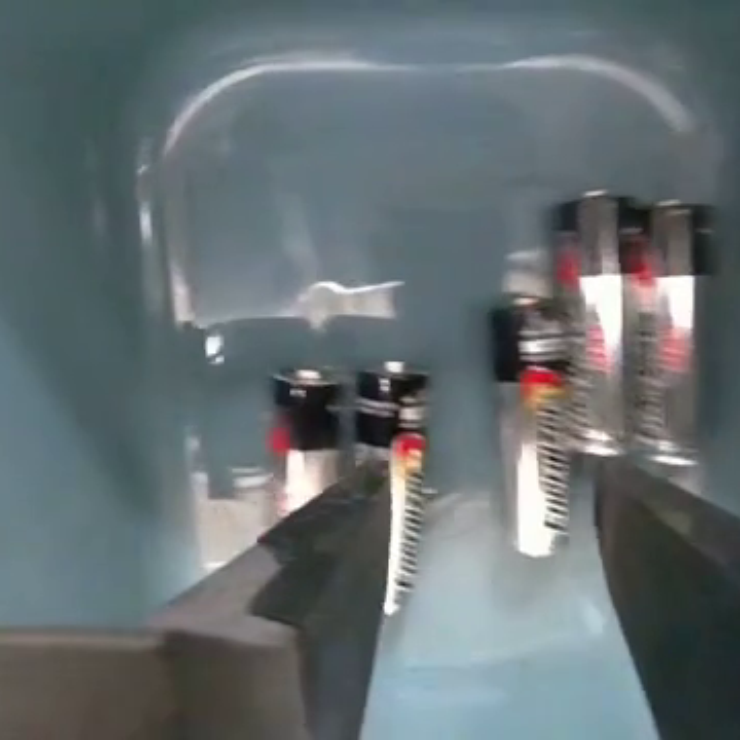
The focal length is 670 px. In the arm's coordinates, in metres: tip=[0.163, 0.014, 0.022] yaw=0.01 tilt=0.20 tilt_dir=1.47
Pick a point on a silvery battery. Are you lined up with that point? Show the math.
Silvery battery: pixel (531, 348)
Going straight down, the gripper lands at: (485, 437)
Offset right in the picture: about 0.008 m
Offset up in the picture: about 0.021 m
Picture right, in the arm's axes = (cos(yaw), sin(yaw)) = (cos(0.01), sin(0.01)) = (1.000, 0.010)
Picture up, in the arm's axes = (-sin(yaw), cos(yaw)) = (-0.010, 1.000)
Move = offset right * picture right + offset up * picture up = 0.008 * (1.000, 0.010) + 0.021 * (-0.010, 1.000) = (0.008, 0.021) m
Target = tip + move = (0.163, 0.014) + (0.008, 0.021) = (0.171, 0.035) m
Length of the move = sqrt(0.008^2 + 0.021^2) = 0.022 m
Lined up (within 0.02 m)? 0.022 >= 0.02, so no
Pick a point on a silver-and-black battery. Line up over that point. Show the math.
Silver-and-black battery: pixel (307, 391)
Going straight down, the gripper lands at: (485, 437)
Offset right in the picture: about -0.037 m
Offset up in the picture: about 0.011 m
Picture right, in the arm's axes = (cos(yaw), sin(yaw)) = (cos(0.01), sin(0.01)) = (1.000, 0.010)
Picture up, in the arm's axes = (-sin(yaw), cos(yaw)) = (-0.010, 1.000)
Move = offset right * picture right + offset up * picture up = -0.037 * (1.000, 0.010) + 0.011 * (-0.010, 1.000) = (-0.037, 0.011) m
Target = tip + move = (0.163, 0.014) + (-0.037, 0.011) = (0.126, 0.025) m
Length of the move = sqrt((-0.037)^2 + 0.011^2) = 0.039 m
Lined up before moving (within 0.02 m)? 0.039 >= 0.02, so no
